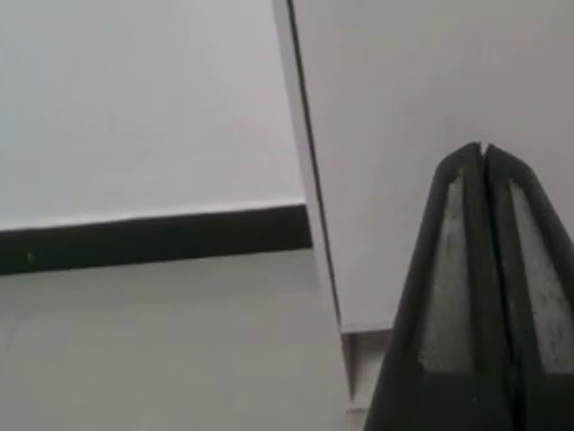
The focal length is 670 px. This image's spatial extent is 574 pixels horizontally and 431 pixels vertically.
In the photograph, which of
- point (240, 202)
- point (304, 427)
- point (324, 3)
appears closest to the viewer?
point (324, 3)

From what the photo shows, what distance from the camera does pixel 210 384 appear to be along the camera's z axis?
79.7 cm

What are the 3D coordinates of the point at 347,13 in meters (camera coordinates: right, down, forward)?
(0.038, -0.125, 0.416)

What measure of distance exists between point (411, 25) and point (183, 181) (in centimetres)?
50.3

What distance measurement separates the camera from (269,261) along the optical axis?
91.6cm

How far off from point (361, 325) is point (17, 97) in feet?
1.535

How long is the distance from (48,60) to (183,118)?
0.483ft

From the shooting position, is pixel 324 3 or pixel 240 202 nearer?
pixel 324 3

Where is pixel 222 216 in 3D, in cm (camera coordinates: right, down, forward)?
(-7.8, 0.1, 89.7)

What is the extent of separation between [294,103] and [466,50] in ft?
0.391

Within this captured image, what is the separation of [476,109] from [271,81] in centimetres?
35.1

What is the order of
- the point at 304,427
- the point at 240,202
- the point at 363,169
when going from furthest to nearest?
the point at 240,202 > the point at 304,427 > the point at 363,169

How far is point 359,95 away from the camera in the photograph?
45.3 cm

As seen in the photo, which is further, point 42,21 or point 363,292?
point 42,21

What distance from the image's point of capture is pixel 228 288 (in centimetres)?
89.4

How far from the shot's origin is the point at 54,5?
736 mm

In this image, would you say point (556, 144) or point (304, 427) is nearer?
point (556, 144)

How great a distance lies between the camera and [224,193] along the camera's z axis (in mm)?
884

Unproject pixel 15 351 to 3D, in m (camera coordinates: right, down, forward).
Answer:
(-0.312, 0.161, 0.883)

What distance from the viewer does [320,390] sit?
765 millimetres

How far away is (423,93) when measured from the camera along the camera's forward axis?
0.454m

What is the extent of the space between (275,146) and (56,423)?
0.387 m

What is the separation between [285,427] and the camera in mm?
739
